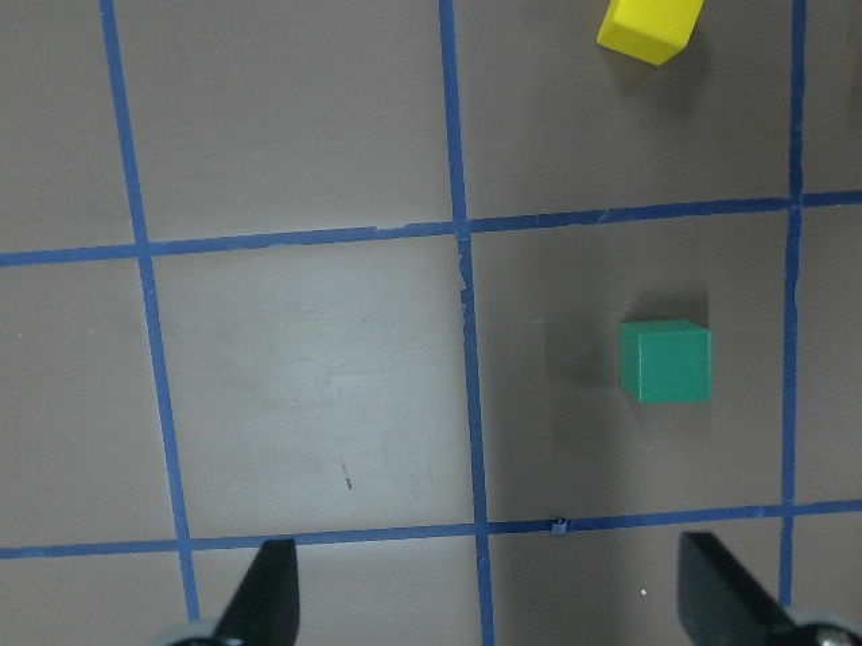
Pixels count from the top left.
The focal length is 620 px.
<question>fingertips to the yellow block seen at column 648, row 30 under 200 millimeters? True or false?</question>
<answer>False</answer>
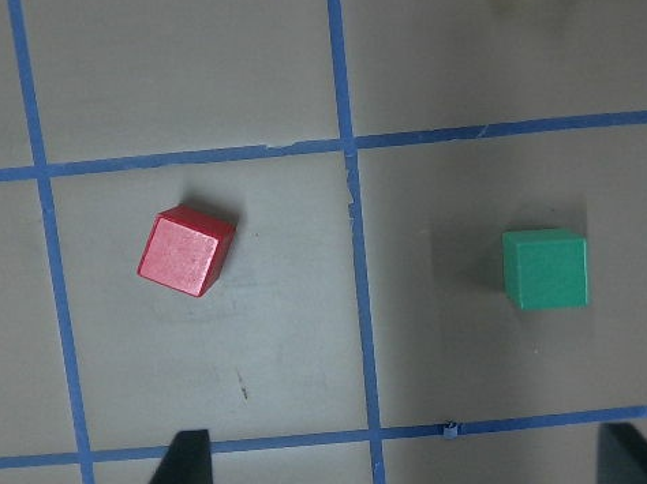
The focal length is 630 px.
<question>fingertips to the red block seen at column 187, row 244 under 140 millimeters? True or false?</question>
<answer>False</answer>
